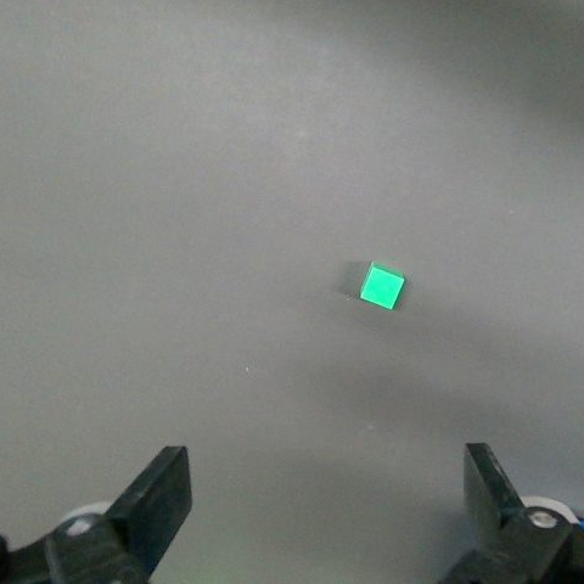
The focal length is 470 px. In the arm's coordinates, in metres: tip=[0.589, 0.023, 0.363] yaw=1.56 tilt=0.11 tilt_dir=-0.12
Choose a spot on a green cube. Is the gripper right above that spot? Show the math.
Green cube: pixel (382, 285)
Going straight down, the gripper lands at: (352, 287)
Error right in the image ≈ 0.033 m
Error up in the image ≈ 0.007 m
Image right, in the arm's axes = (cos(yaw), sin(yaw)) = (cos(1.56), sin(1.56)) = (0.011, 1.000)
Image up, in the arm's axes = (-sin(yaw), cos(yaw)) = (-1.000, 0.011)
Move = error right × image right + error up × image up = 0.033 × (0.011, 1.000) + 0.007 × (-1.000, 0.011) = (-0.007, 0.033) m
Target = tip + move = (0.589, 0.023) + (-0.007, 0.033) = (0.582, 0.056) m
Length of the move = √((-0.007)² + 0.033²) = 0.034 m
Lined up (within 0.02 m)? 0.034 ≥ 0.02, so no
